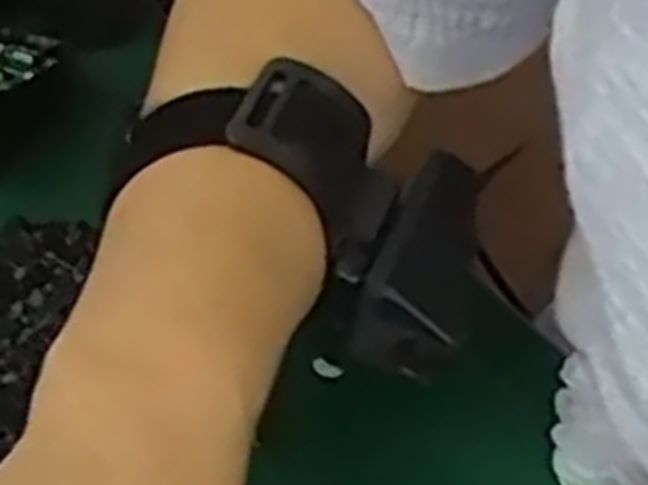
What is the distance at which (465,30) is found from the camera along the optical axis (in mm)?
340

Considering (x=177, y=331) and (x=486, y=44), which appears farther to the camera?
(x=486, y=44)

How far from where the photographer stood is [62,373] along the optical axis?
0.896 feet

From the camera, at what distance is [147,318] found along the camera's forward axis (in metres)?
0.28

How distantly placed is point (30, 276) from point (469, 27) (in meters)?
0.15

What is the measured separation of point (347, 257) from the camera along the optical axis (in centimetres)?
31.9

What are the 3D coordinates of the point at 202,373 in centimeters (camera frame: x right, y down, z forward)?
(-2.7, 2.9, 26.3)

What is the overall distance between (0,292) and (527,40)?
0.578ft

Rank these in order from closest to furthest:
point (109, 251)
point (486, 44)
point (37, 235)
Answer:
point (109, 251) → point (486, 44) → point (37, 235)

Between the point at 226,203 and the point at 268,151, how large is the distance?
1.9 cm

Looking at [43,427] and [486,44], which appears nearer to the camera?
[43,427]

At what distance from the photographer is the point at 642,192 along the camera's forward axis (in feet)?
0.68

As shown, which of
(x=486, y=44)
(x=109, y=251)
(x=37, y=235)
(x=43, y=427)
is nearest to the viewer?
(x=43, y=427)

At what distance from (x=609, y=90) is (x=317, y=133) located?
0.362 ft

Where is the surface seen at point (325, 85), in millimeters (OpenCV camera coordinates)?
(0, -41, 319)

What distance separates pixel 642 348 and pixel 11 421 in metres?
0.19

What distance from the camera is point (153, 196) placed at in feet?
0.99

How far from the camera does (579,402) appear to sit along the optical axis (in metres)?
0.33

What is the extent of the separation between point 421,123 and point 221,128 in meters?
0.07

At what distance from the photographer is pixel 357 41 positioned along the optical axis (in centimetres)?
33.8

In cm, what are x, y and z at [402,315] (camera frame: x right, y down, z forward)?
(1.9, 1.8, 30.8)

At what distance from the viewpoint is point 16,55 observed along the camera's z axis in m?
0.44

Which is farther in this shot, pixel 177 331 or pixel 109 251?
pixel 109 251
